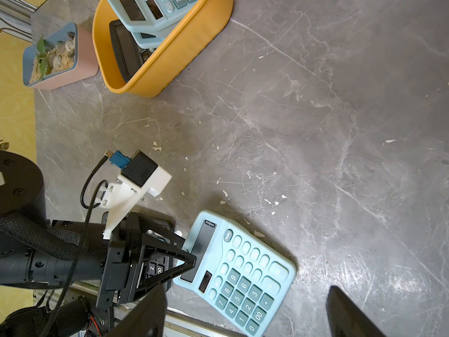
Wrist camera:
(1) What displacement of the light-blue calculator @ 241,275, in camera-frame left/right, up/down and forward/back, would make it coincide with the orange storage box @ 206,18? Measure in centimeters. Roughly is fine.
Solution: Left: 5 centimetres, up: 32 centimetres and back: 1 centimetre.
(2) Does the light-blue calculator @ 241,275 have a width larger than 10 centimetres? Reply YES or NO.
Solution: YES.
